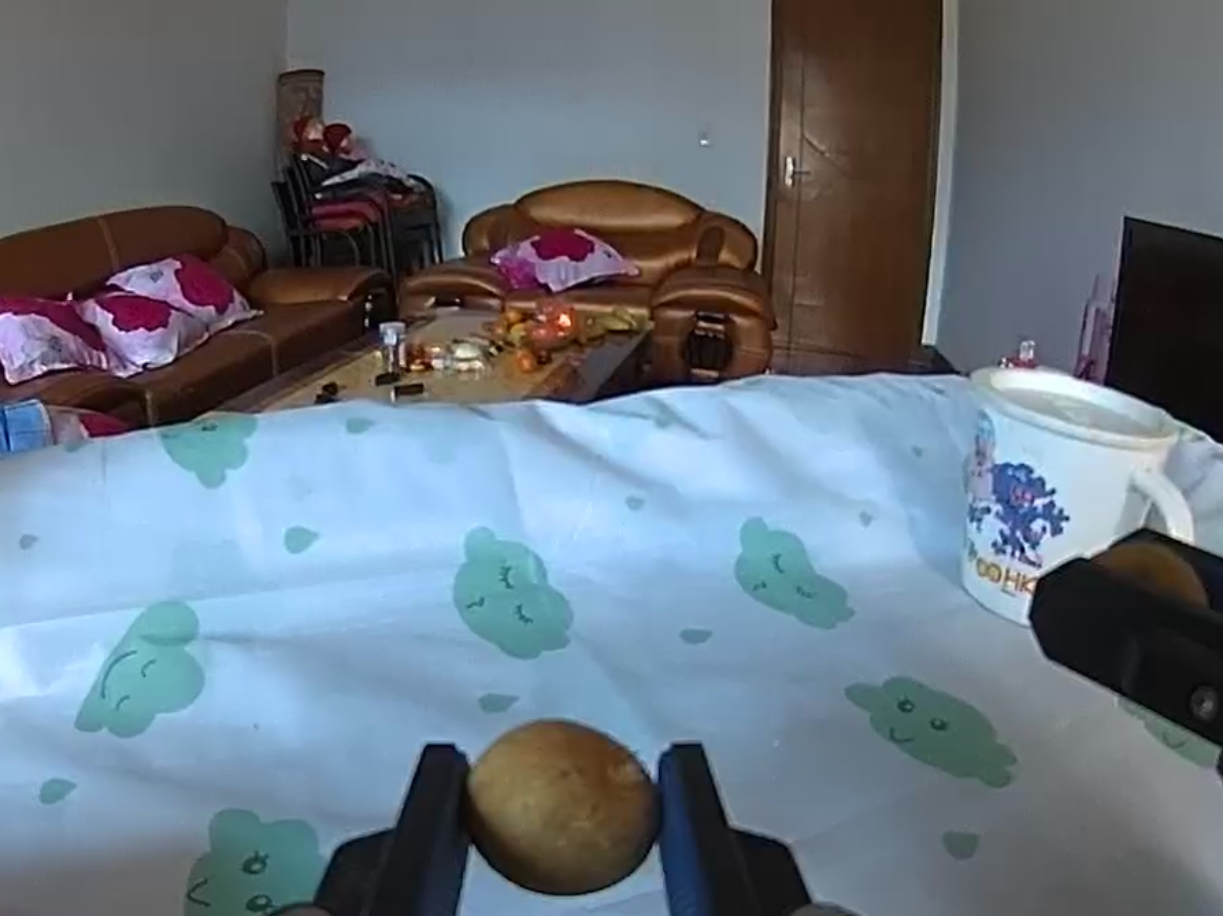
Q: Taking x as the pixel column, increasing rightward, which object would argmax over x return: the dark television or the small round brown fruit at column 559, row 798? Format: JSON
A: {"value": "the dark television"}
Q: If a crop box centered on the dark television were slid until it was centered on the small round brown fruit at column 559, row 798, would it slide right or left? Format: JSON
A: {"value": "left"}
